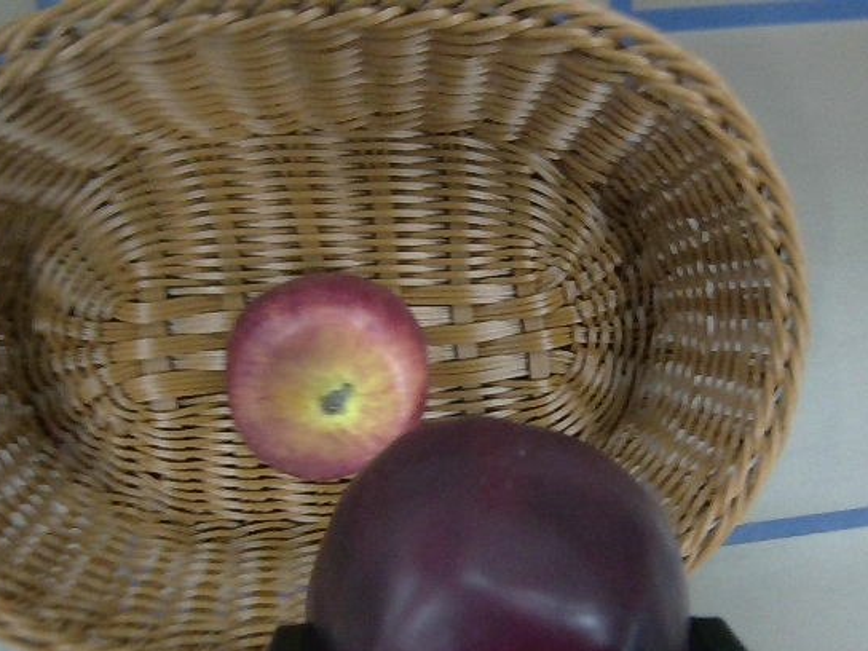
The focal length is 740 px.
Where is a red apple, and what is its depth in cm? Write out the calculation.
Location: (327, 358)
Edge pixels: (327, 273), (327, 479)
Apparent size = 479 - 273 = 206 px
Real size ≈ 7.2 cm
Depth = focal length · real size / apparent size = 740 · 7.2 / 206 = 25.9 cm
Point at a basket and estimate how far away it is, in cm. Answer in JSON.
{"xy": [564, 192], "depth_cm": 32.4}
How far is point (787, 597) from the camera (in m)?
0.38
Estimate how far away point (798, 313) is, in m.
0.28
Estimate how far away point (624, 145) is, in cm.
29.8
